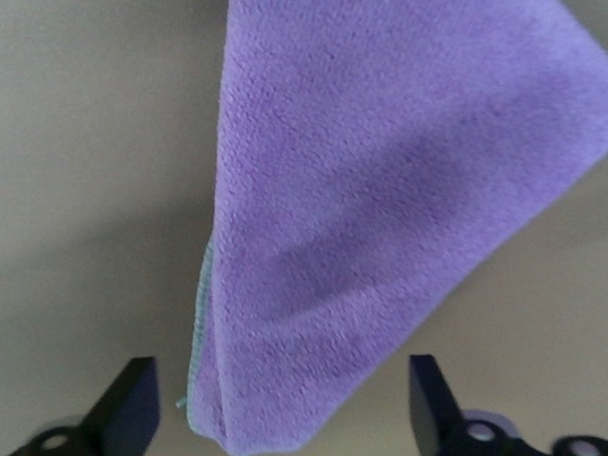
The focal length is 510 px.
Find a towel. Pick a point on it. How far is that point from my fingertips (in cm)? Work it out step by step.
Where the fingertips would meet: at (284, 369), depth ≈ 16.4 cm
Towel: at (416, 96), depth ≈ 16.6 cm
Forward = object depth - fingertip depth = 16.6 - 16.4 = 0.2 cm
Right of the fingertips ≈ 4.2 cm
Down from the fingertips ≈ -8.8 cm
Distance = √(forward² + right² + down²) = √(0.2² + 4.2² + (-8.8)²) = 9.8 cm
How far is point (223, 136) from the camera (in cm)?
16.7
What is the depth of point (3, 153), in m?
0.19
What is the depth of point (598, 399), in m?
0.25
